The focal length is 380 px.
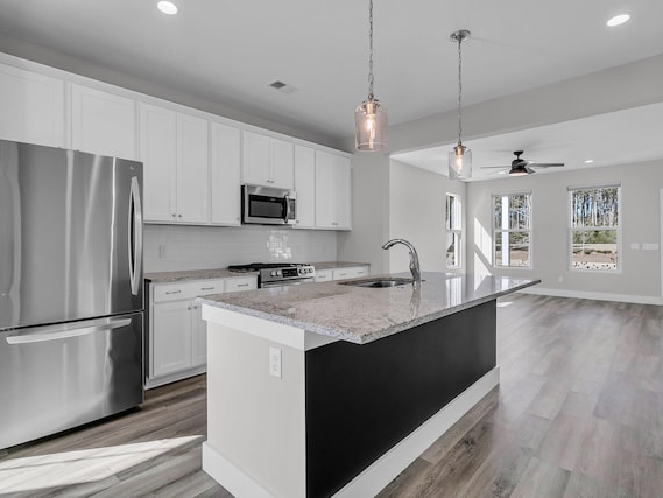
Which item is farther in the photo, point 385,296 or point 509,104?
point 509,104

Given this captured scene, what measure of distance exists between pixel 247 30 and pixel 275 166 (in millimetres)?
1690

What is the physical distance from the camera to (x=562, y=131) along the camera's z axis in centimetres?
497

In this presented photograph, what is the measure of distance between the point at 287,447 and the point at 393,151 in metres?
4.32

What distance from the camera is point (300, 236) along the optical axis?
5.21 m

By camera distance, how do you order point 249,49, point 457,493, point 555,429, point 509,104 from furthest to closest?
point 509,104, point 249,49, point 555,429, point 457,493

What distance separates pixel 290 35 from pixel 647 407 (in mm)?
3752

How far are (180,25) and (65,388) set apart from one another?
2584 mm

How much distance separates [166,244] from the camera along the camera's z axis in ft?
12.3

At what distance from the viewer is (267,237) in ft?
15.6

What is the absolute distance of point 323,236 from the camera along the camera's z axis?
5586 millimetres

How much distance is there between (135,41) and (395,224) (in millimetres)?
3875

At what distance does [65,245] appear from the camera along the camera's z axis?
7.62 ft

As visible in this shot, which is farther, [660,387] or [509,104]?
[509,104]

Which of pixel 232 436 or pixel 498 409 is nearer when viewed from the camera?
pixel 232 436

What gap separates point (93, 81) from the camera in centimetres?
287

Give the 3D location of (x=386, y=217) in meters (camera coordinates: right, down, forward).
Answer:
(0.75, -0.43, 5.31)

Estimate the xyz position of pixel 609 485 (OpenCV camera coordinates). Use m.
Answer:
(1.36, 1.15, 1.93)

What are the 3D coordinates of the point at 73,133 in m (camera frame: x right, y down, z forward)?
(-1.92, -0.86, 2.78)

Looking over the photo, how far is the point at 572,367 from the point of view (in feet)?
12.0

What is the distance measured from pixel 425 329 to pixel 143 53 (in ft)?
10.1

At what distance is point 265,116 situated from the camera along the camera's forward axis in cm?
465

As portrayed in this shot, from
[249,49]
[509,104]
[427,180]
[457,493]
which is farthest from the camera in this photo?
[427,180]
